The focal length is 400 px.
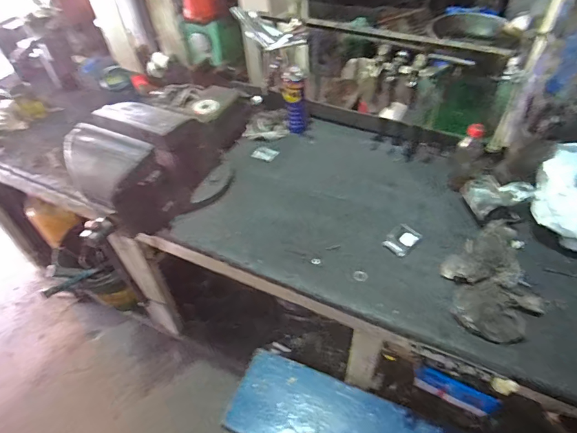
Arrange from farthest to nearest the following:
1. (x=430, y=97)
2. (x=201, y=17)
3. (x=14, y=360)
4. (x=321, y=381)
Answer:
(x=14, y=360) > (x=201, y=17) > (x=321, y=381) > (x=430, y=97)

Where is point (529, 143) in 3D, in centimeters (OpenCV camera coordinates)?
(56.4, -17.1, 91.9)

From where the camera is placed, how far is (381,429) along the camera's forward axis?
3.392 feet

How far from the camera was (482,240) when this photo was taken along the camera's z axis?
887mm

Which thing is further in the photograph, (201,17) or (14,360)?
(14,360)

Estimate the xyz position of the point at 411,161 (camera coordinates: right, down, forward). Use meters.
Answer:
(0.344, -0.153, 1.104)

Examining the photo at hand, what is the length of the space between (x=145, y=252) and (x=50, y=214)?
0.581 m

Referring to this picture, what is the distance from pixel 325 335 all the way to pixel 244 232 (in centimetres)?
58.0

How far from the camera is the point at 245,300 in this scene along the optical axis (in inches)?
56.19

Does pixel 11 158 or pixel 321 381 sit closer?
pixel 321 381

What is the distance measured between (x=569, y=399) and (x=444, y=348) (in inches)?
9.33

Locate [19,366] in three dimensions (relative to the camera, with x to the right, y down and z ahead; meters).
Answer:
(-1.137, 0.632, 1.680)

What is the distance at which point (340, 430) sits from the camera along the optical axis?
3.400 ft

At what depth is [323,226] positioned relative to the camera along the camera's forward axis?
1005 mm

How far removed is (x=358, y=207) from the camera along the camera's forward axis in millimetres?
1030

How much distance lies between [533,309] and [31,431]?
1.712 metres

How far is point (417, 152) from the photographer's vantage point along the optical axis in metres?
1.135

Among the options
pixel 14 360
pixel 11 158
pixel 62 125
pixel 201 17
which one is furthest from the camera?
pixel 14 360

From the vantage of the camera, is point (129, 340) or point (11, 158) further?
point (129, 340)

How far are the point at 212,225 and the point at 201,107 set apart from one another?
0.341 m

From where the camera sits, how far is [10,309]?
188.3 centimetres

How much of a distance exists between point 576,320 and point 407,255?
34.5 centimetres

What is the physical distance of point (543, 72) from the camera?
1374 mm
